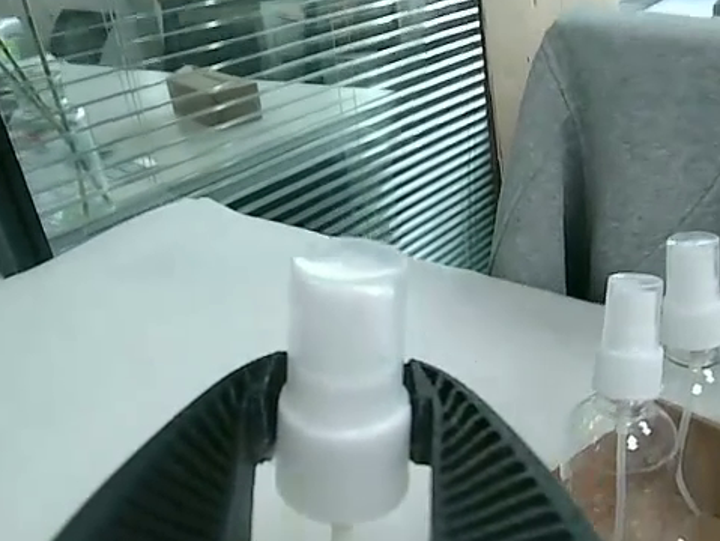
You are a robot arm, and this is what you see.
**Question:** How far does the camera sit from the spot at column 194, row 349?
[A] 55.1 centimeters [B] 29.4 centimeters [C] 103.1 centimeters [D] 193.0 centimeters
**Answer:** [A]

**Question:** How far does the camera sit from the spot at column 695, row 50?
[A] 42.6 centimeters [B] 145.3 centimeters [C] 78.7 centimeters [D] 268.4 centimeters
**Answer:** [A]

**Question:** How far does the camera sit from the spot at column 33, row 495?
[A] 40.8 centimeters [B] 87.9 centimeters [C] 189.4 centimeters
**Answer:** [A]

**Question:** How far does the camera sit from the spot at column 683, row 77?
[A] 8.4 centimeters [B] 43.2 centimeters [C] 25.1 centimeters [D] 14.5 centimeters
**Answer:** [B]

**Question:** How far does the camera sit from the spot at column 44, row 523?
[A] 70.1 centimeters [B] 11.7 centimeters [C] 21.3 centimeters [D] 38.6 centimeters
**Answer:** [D]

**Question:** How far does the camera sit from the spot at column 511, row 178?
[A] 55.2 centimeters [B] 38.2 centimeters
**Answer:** [A]

